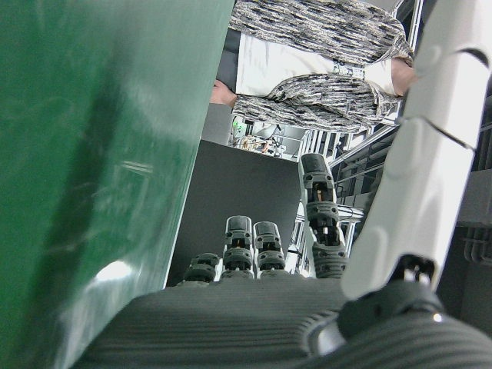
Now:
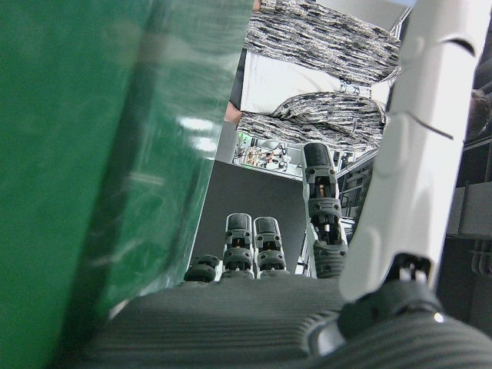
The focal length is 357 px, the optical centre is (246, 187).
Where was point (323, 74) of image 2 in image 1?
[316, 56]
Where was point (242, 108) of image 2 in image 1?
[237, 91]
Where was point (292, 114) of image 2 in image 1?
[287, 96]
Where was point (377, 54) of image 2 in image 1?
[372, 34]
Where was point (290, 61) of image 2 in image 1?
[283, 43]
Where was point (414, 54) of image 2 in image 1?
moved
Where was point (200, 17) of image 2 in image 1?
out of view
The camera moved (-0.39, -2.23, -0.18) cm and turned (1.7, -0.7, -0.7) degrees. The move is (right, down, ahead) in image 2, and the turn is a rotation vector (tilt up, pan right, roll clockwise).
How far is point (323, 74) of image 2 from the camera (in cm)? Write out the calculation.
In image 1: (316, 56)
Lens distortion: small
With the camera's turn undone = (316, 56) rotated by (-1.7, 0.7, 0.7) degrees = (321, 68)
Parallax in y = 68 - 74 = -6 px, too small to triangulate
Estimated depth ≈ 128.6 cm
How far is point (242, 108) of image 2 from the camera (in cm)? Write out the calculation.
In image 1: (237, 91)
Lens distortion: small
With the camera's turn undone = (237, 91) rotated by (-1.7, 0.7, 0.7) degrees = (243, 102)
Parallax in y = 102 - 108 = -6 px, too small to triangulate
Estimated depth ≈ 130.9 cm
